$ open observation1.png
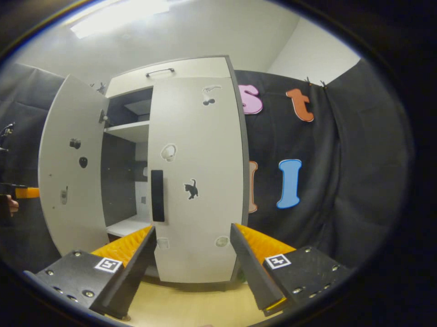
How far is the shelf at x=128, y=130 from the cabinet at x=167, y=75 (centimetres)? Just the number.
28.0

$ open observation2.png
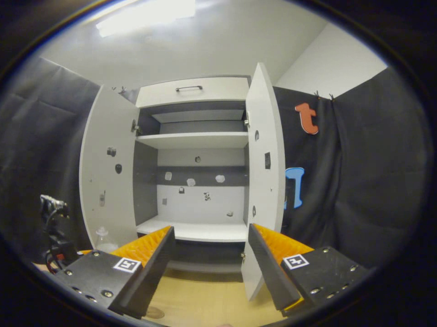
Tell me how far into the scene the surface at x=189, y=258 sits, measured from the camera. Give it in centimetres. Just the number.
55.6

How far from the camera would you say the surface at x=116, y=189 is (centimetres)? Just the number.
37.8

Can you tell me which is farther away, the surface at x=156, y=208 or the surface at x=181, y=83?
surface at x=156, y=208

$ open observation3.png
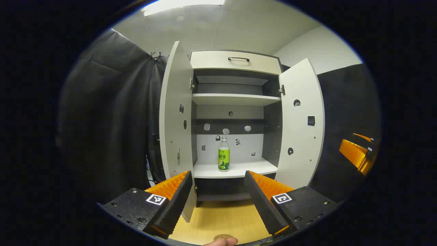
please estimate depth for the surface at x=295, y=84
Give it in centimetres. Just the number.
35.3

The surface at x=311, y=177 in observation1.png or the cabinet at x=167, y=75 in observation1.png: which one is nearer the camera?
cabinet at x=167, y=75 in observation1.png

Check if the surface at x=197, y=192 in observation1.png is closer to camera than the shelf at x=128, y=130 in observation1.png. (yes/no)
yes

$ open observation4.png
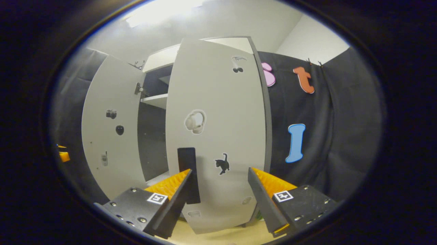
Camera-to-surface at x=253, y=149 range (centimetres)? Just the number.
26.2

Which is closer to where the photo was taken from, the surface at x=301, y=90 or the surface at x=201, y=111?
surface at x=201, y=111

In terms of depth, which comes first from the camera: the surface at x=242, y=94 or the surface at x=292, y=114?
surface at x=242, y=94

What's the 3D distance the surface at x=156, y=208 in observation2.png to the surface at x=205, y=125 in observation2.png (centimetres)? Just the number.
59.4

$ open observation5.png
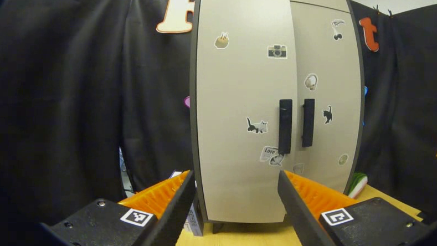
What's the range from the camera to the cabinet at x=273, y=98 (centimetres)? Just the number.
37.0

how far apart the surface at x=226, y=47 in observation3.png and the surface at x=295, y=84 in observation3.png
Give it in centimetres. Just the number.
185.3

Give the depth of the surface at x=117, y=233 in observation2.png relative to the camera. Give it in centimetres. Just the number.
34.4

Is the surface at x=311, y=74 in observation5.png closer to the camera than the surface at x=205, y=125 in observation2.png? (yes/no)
yes

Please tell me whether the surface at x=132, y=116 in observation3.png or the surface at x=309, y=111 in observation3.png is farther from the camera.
surface at x=132, y=116 in observation3.png

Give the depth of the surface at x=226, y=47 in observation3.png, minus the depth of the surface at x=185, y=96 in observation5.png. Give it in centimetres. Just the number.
71.6

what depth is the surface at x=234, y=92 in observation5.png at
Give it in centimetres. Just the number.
39.4

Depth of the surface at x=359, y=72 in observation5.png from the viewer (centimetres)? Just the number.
36.5

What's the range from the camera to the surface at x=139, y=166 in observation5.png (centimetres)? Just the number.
83.3

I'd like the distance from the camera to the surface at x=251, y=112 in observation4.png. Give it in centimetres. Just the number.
26.6

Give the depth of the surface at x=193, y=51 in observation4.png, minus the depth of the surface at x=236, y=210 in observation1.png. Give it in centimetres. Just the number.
-14.0

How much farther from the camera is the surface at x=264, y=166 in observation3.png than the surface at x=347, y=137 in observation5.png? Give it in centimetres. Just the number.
15.9

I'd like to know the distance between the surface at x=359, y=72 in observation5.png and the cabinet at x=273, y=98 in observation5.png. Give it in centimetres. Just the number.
29.1

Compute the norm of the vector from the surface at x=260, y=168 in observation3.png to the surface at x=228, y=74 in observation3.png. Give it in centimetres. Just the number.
63.0

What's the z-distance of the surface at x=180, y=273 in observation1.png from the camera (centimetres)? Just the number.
32.8

